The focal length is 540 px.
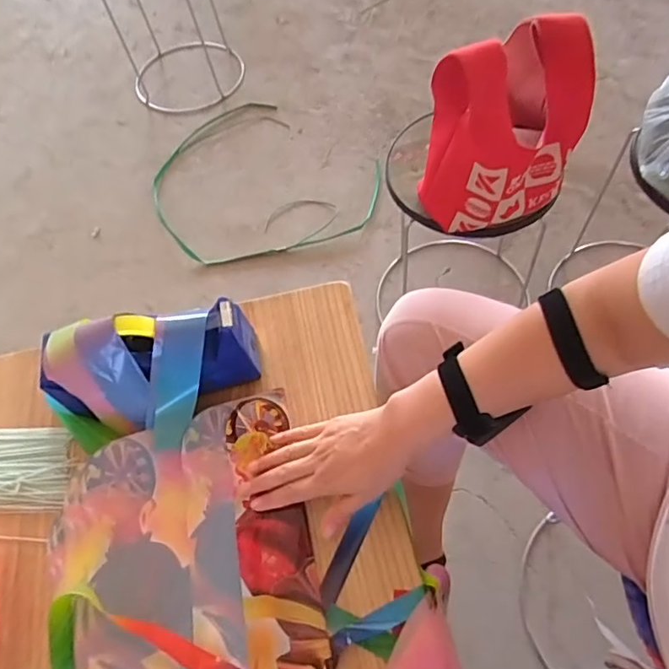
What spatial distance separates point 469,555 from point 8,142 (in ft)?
5.646

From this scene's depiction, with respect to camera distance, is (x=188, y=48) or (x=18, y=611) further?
(x=188, y=48)

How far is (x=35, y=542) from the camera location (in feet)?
1.860

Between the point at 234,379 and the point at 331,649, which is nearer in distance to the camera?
the point at 331,649

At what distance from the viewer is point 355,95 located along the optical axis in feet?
5.193

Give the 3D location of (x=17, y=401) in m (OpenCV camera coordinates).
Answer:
(-0.366, 0.077, 0.651)

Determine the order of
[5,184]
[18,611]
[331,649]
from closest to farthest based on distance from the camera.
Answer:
1. [331,649]
2. [18,611]
3. [5,184]

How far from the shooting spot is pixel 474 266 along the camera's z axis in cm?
126.0

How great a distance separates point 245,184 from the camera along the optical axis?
1488 millimetres

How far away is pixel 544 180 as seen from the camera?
71.5 centimetres

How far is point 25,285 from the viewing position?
4.467ft

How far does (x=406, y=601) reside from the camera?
49.7 cm

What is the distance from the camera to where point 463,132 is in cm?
65.2

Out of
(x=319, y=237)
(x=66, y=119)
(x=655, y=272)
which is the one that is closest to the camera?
(x=655, y=272)

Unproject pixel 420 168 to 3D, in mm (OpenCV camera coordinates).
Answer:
(144, -276, 873)

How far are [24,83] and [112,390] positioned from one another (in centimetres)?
166.3

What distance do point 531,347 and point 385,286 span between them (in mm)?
842

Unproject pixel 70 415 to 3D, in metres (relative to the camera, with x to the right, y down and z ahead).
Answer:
(-0.276, 0.084, 0.587)

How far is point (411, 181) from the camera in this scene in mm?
859

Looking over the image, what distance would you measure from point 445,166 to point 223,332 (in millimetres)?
369

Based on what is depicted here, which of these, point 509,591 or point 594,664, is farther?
point 509,591

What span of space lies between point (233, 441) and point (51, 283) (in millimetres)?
1007

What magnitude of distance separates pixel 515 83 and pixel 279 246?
29.47 inches
